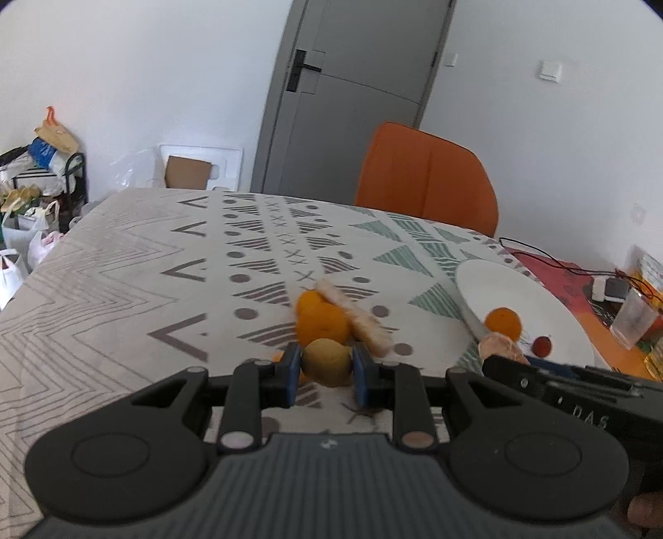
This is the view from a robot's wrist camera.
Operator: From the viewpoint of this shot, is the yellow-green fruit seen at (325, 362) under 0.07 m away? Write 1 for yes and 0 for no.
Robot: 0
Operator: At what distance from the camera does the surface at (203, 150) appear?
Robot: 1.40 m
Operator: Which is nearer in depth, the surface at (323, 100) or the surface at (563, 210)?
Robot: The surface at (563, 210)
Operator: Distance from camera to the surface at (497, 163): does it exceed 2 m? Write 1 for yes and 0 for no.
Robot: 0
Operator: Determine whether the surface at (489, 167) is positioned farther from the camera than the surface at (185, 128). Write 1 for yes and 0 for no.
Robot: 0
